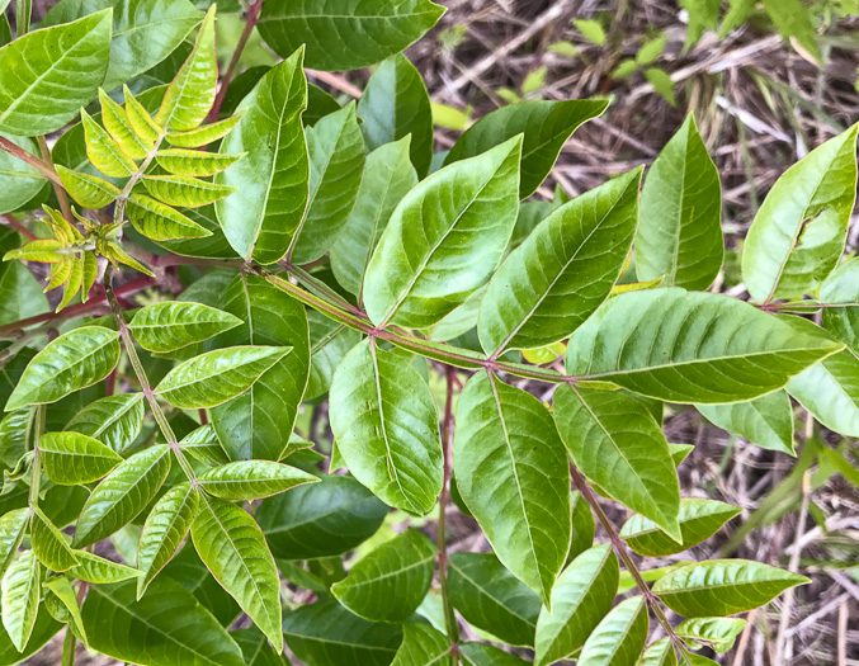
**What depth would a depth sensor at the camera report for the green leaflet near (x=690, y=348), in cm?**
24.6 cm.

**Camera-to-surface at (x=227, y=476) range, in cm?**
Its depth is about 26.6 cm.

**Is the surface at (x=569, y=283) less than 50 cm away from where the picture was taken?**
yep

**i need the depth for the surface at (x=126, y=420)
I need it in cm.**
Around 28.1 cm.

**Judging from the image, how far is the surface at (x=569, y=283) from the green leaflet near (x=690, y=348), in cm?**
~3.8 cm

